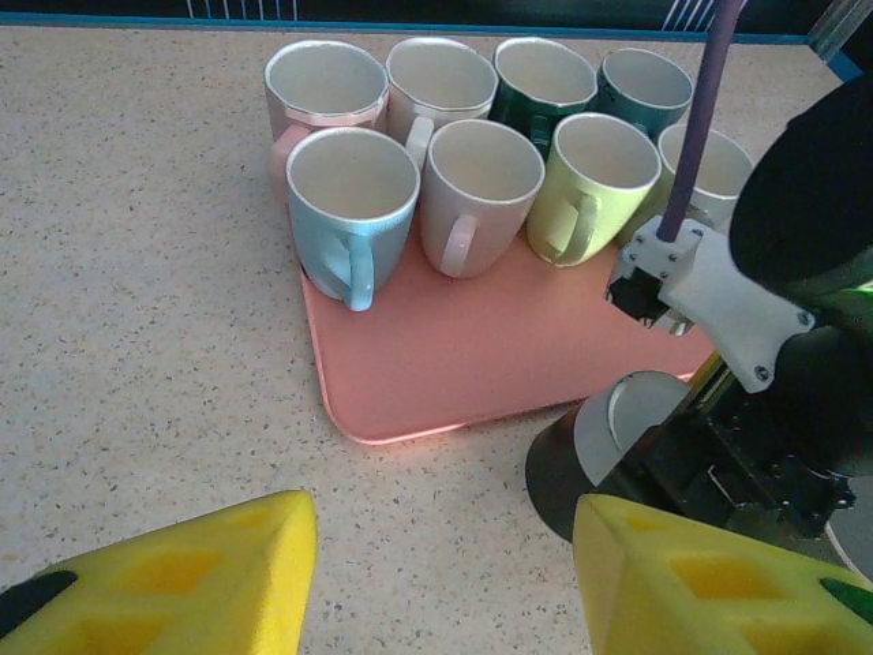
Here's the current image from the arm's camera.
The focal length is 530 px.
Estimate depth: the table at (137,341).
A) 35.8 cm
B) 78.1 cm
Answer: A) 35.8 cm
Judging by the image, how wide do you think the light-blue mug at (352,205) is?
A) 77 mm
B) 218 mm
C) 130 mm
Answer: A) 77 mm
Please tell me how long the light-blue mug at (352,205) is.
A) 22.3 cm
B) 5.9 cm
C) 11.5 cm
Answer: C) 11.5 cm
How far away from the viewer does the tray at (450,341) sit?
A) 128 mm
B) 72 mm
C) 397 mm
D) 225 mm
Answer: C) 397 mm
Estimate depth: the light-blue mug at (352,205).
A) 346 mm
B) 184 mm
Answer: A) 346 mm
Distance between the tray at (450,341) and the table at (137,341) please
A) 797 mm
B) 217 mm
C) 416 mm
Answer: B) 217 mm
